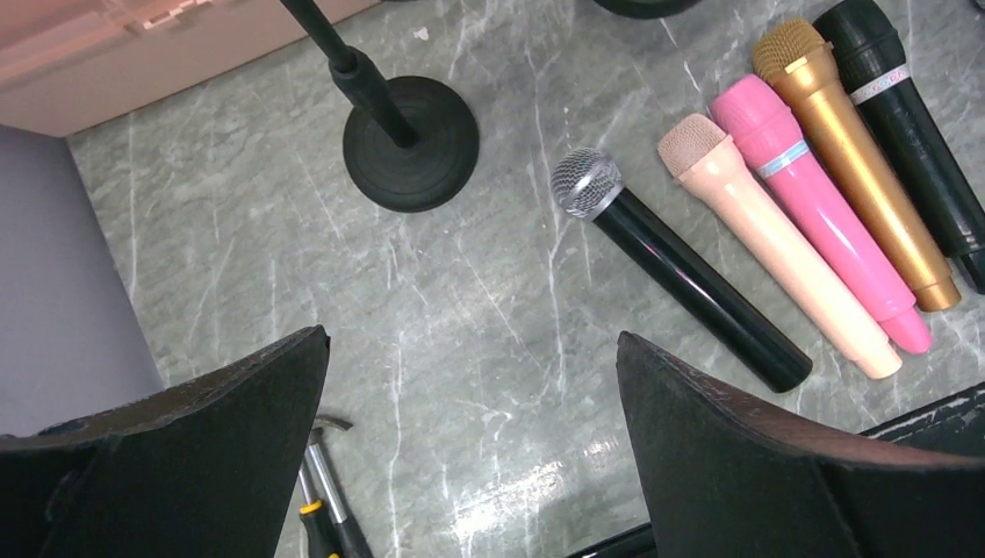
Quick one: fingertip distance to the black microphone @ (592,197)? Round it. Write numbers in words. Twenty-three centimetres.
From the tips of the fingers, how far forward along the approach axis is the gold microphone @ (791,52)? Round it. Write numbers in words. Twenty-seven centimetres.
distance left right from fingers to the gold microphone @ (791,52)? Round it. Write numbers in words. Twenty-two centimetres right.
